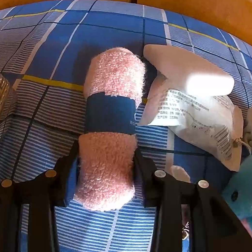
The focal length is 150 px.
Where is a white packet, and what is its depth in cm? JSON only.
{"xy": [188, 101], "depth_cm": 10.8}
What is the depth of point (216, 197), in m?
0.051
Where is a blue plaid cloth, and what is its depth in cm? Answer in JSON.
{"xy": [64, 52], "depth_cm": 17.3}
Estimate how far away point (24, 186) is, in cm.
6.6
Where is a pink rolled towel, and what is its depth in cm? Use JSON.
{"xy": [110, 125], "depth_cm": 10.5}
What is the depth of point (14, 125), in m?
0.128
